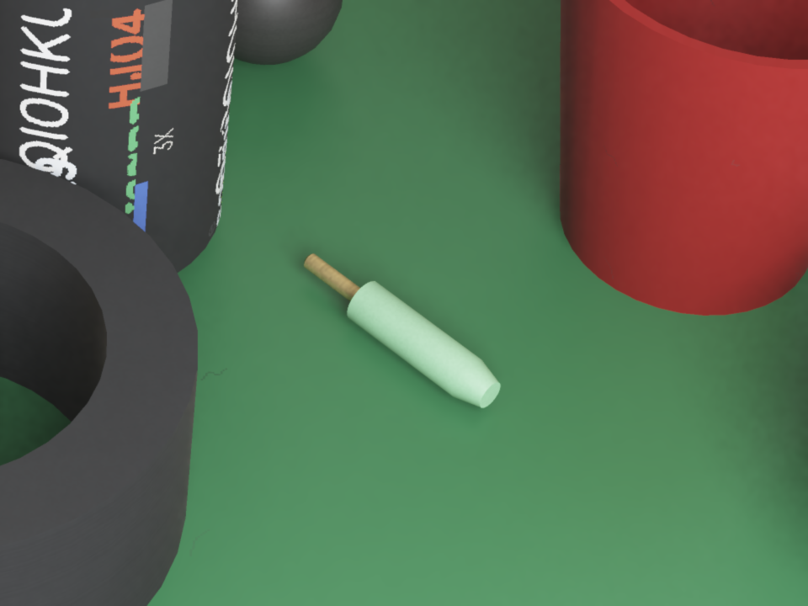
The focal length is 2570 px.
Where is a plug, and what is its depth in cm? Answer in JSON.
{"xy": [411, 337], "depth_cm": 58.9}
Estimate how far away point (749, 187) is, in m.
0.579
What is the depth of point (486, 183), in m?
0.643
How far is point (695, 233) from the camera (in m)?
0.594
